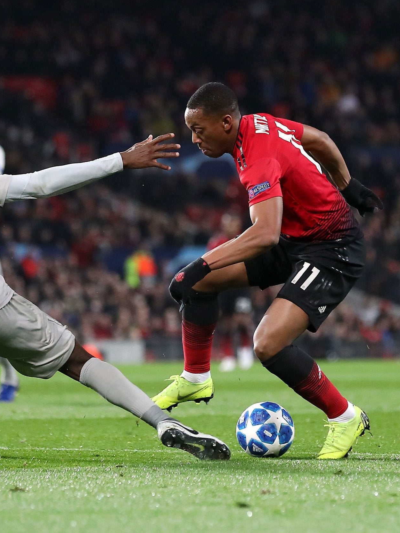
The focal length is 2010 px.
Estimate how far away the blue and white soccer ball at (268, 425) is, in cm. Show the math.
Endpoints: (235, 429), (294, 429)
Actual span ~ 30.4 cm
Span in pixels = 294 - 235 = 59 px
Depth = focal length * actual span / span in pixels = 2010 * 30.4 / 59 = 1035.7 cm
